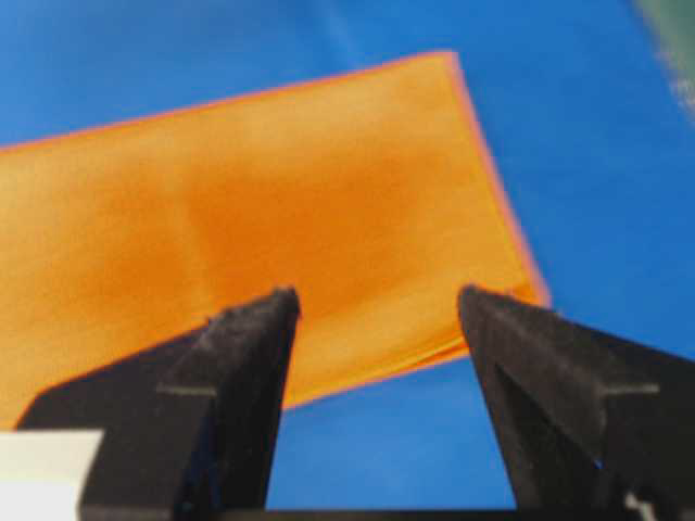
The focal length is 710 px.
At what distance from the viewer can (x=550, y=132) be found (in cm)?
35.7

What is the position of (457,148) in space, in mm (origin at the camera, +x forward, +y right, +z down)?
(346, 56, -60)

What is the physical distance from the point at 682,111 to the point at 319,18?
19.5 centimetres

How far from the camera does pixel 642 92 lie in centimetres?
37.0

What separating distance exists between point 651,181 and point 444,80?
11.5 cm

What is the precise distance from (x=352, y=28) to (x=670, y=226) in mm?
189

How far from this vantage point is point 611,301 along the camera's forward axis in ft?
1.092

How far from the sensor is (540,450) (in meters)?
0.124

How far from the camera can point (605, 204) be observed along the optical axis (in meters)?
0.348

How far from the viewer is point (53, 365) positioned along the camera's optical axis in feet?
0.961

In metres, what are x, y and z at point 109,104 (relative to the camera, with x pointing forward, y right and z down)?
(0.340, -0.113, -0.080)

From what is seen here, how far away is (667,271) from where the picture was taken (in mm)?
340

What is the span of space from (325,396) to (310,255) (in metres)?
0.063

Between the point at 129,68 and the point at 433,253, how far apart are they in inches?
6.86

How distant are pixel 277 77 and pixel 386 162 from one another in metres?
0.070

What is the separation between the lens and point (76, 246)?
1.010 ft

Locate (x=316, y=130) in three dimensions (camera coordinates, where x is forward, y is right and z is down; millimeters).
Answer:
(340, -13, -67)

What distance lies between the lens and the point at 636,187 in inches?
13.88
